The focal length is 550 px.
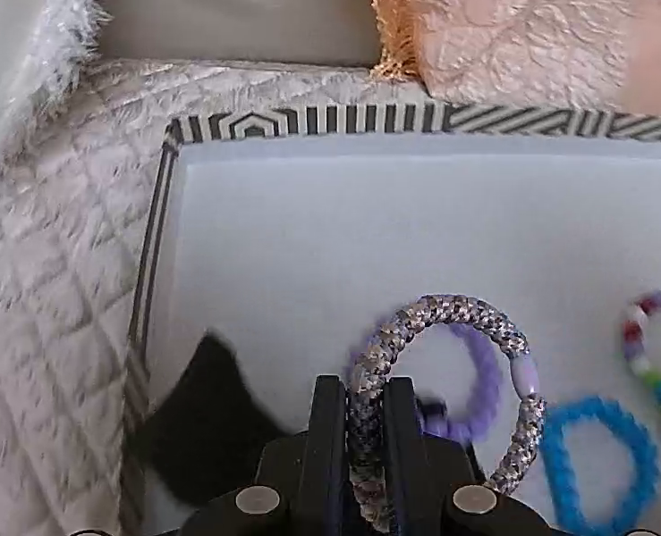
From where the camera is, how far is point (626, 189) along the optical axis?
0.29 meters

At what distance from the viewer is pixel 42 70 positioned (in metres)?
0.25

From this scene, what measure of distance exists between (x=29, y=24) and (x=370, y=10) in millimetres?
216

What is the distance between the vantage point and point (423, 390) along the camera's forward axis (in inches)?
8.85

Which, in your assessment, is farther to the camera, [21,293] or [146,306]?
[21,293]

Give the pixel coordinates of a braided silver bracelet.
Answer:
[461, 311]

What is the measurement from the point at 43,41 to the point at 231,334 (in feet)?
0.60

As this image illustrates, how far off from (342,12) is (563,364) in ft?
0.87

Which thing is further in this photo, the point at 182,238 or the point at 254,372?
the point at 182,238

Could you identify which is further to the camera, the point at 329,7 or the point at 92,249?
the point at 329,7

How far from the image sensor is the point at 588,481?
0.657ft

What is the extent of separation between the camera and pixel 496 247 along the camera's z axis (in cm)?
26.6

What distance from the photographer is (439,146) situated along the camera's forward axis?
0.29 metres

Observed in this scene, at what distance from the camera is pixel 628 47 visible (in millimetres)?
292

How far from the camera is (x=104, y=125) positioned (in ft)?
1.08

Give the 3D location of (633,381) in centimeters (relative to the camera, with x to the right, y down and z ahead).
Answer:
(14.0, 5.3, 22.4)

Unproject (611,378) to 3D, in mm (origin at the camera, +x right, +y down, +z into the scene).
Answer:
(128, 51, 226)

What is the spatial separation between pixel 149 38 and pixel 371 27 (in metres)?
0.17
